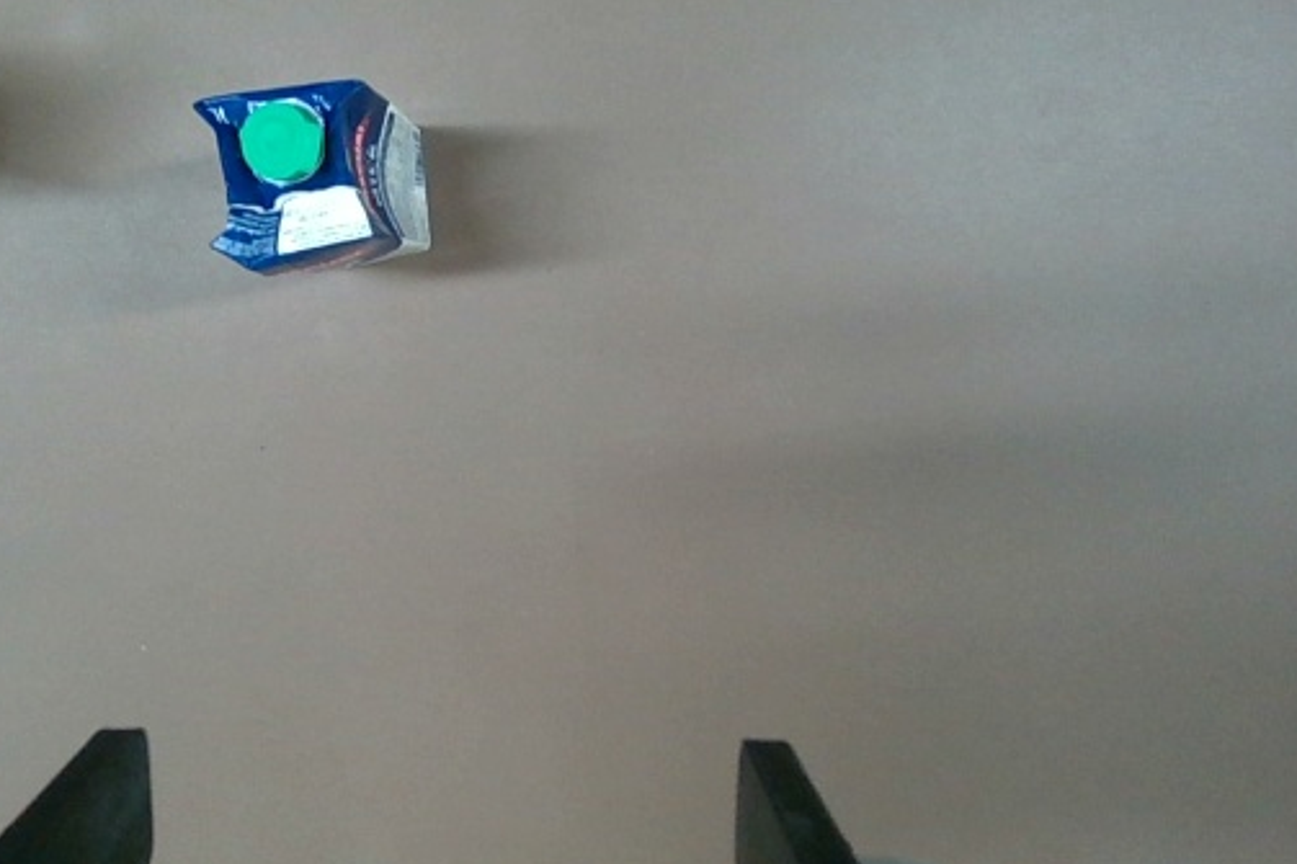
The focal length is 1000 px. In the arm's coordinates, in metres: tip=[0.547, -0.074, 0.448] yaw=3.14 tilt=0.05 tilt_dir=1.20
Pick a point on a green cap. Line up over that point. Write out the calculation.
Green cap: at (284, 127)
Spot straight below the gripper: (505, 418)
Offset right in the image ≈ -0.080 m
Offset up in the image ≈ 0.146 m
Image right, in the arm's axes = (cos(yaw), sin(yaw)) = (cos(3.14), sin(3.14)) = (-1.000, 0.002)
Image up, in the arm's axes = (-sin(yaw), cos(yaw)) = (-0.002, -1.000)
Move = offset right × image right + offset up × image up = -0.080 × (-1.000, 0.002) + 0.146 × (-0.002, -1.000) = (0.080, -0.146) m
Target = tip + move = (0.547, -0.074) + (0.080, -0.146) = (0.627, -0.220) m
Distance to move = √(0.080² + (-0.146)²) = 0.166 m
Lined up to begin with (within 0.02 m)? 0.166 ≥ 0.02, so no
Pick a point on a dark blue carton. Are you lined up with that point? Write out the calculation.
Dark blue carton: at (326, 166)
Spot straight below the gripper: (505, 418)
Offset right in the image ≈ -0.065 m
Offset up in the image ≈ 0.130 m
Image right, in the arm's axes = (cos(yaw), sin(yaw)) = (cos(3.14), sin(3.14)) = (-1.000, 0.002)
Image up, in the arm's axes = (-sin(yaw), cos(yaw)) = (-0.002, -1.000)
Move = offset right × image right + offset up × image up = -0.065 × (-1.000, 0.002) + 0.130 × (-0.002, -1.000) = (0.065, -0.130) m
Target = tip + move = (0.547, -0.074) + (0.065, -0.130) = (0.612, -0.204) m
Distance to move = √(0.065² + (-0.130)²) = 0.145 m
Lined up (within 0.02 m)? 0.145 ≥ 0.02, so no
